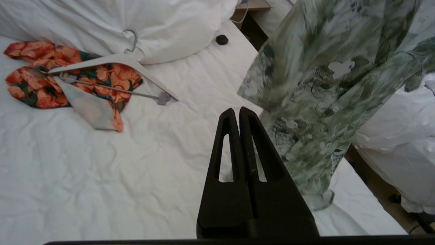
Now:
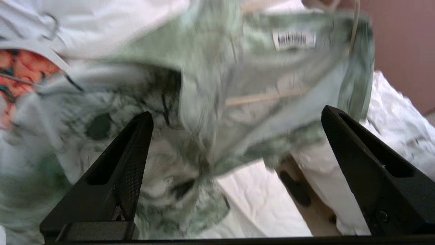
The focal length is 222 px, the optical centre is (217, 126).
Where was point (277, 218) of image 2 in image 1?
[350, 196]
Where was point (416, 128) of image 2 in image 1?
out of view
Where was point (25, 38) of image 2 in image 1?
[116, 53]
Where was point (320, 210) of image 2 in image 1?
[378, 190]
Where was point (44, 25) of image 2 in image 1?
[127, 40]
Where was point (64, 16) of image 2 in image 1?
[141, 29]
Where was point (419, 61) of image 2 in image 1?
out of view
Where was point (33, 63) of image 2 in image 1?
[121, 73]
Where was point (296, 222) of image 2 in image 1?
[368, 198]
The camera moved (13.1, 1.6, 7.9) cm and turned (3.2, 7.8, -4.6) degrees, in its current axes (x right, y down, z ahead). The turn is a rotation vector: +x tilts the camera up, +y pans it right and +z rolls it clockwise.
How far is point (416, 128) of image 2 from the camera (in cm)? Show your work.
In image 1: out of view, so can't triangulate
Depth ~ 122.3 cm
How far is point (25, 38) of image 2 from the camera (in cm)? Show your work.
In image 1: (116, 53)
Lens distortion: small
Corrected for the turn = (116, 53) rotated by (-3.2, -7.8, 4.6) degrees = (85, 52)
Parallax in x = 85 - 25 = 60 px
Pixels from centre = 85 - 217 = -132 px
Depth = (focal length * move right - pixels from centre * move ahead) / parallax = (222 * 13.1 - (-132) * 7.9) / 60 = (2908.2 - (-1042.8)) / 60 = 3951 / 60 = 65.8 cm
